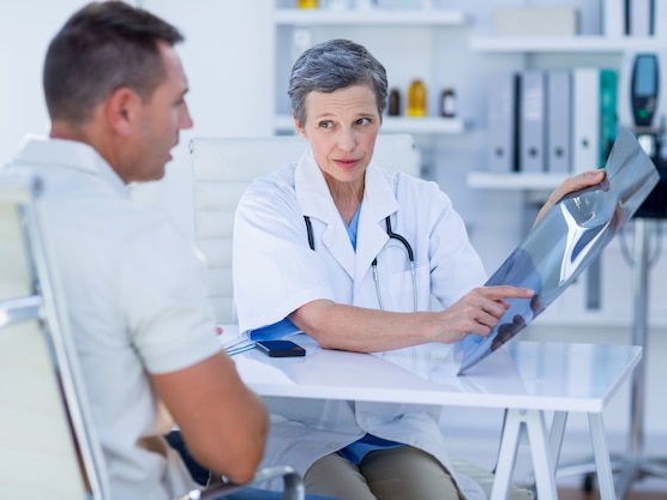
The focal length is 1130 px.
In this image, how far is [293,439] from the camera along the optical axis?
200 cm

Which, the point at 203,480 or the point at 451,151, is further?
the point at 451,151

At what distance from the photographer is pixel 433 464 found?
1995mm

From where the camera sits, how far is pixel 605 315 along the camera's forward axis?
3816 millimetres

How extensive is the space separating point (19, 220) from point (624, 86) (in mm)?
2736

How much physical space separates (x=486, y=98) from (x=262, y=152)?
161cm

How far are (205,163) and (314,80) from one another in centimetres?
50

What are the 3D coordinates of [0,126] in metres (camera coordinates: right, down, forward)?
(-1.11, -0.41, 3.75)

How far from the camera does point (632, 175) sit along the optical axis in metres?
1.74

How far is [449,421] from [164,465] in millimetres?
2751

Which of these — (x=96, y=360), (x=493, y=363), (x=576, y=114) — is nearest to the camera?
(x=96, y=360)

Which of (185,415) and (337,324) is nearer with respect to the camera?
(185,415)

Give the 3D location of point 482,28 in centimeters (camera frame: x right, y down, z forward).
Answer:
(53, -79, 399)

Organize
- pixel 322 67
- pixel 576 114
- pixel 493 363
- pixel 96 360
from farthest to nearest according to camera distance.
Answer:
pixel 576 114, pixel 322 67, pixel 493 363, pixel 96 360

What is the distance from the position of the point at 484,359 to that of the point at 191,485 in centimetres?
53

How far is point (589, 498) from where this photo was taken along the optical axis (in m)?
3.62

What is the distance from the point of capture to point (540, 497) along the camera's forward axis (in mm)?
1661

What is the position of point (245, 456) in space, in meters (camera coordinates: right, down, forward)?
(-0.11, 0.26, 1.43)

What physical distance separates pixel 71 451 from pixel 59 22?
2752mm

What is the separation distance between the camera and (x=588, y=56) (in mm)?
3992

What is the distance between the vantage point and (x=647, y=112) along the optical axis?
11.6ft

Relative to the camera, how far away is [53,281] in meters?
1.22

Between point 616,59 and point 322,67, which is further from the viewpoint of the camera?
point 616,59
